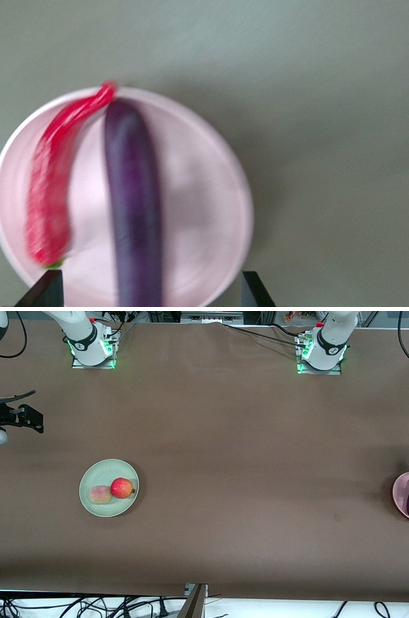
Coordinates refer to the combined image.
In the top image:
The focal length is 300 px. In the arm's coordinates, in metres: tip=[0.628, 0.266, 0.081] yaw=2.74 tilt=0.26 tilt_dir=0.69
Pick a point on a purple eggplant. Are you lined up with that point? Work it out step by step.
Purple eggplant: pixel (132, 207)
Spot straight below the gripper: (171, 207)
Offset right in the image: about -0.024 m
Offset up in the image: about 0.015 m
Image right, in the arm's axes = (cos(yaw), sin(yaw)) = (cos(2.74), sin(2.74)) = (-0.920, 0.391)
Image up, in the arm's axes = (-sin(yaw), cos(yaw)) = (-0.391, -0.920)
Move = offset right * image right + offset up * image up = -0.024 * (-0.920, 0.391) + 0.015 * (-0.391, -0.920) = (0.016, -0.023) m
New position = tip + move = (0.628, 0.266) + (0.016, -0.023) = (0.644, 0.243) m
Length of the move = sqrt(0.016^2 + (-0.023)^2) = 0.028 m
Lined up (within 0.02 m)? 0.028 >= 0.02, so no
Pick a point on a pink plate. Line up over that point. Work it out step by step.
Pink plate: pixel (201, 207)
Spot straight below the gripper: (171, 207)
Offset right in the image: about 0.024 m
Offset up in the image: about 0.003 m
Image right, in the arm's axes = (cos(yaw), sin(yaw)) = (cos(2.74), sin(2.74)) = (-0.920, 0.391)
Image up, in the arm's axes = (-sin(yaw), cos(yaw)) = (-0.391, -0.920)
Move = offset right * image right + offset up * image up = 0.024 * (-0.920, 0.391) + 0.003 * (-0.391, -0.920) = (-0.023, 0.007) m
New position = tip + move = (0.628, 0.266) + (-0.023, 0.007) = (0.605, 0.273) m
Length of the move = sqrt((-0.023)^2 + 0.007^2) = 0.024 m
Lined up before the move (within 0.02 m)? 0.024 >= 0.02, so no
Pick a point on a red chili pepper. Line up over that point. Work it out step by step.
Red chili pepper: pixel (50, 199)
Spot straight below the gripper: (171, 207)
Offset right in the image: about -0.091 m
Offset up in the image: about 0.013 m
Image right, in the arm's axes = (cos(yaw), sin(yaw)) = (cos(2.74), sin(2.74)) = (-0.920, 0.391)
Image up, in the arm's axes = (-sin(yaw), cos(yaw)) = (-0.391, -0.920)
Move = offset right * image right + offset up * image up = -0.091 * (-0.920, 0.391) + 0.013 * (-0.391, -0.920) = (0.079, -0.048) m
New position = tip + move = (0.628, 0.266) + (0.079, -0.048) = (0.707, 0.218) m
Length of the move = sqrt(0.079^2 + (-0.048)^2) = 0.092 m
Lined up before the move (within 0.02 m)? 0.092 >= 0.02, so no
